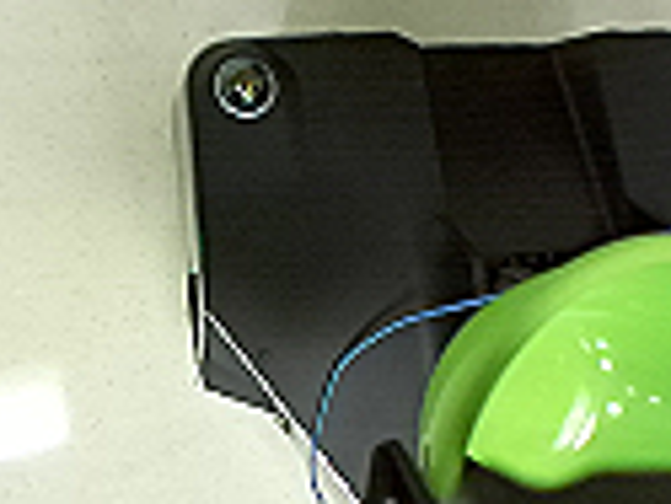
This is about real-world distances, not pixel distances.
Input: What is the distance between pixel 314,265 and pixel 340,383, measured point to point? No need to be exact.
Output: 101 mm
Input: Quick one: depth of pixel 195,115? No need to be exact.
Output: 420 mm
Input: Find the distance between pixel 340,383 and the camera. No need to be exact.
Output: 401 mm
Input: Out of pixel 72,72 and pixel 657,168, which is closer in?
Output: Pixel 657,168
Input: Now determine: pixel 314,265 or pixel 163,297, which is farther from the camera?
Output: Pixel 163,297
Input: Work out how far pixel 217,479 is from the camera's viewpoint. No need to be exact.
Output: 703 mm
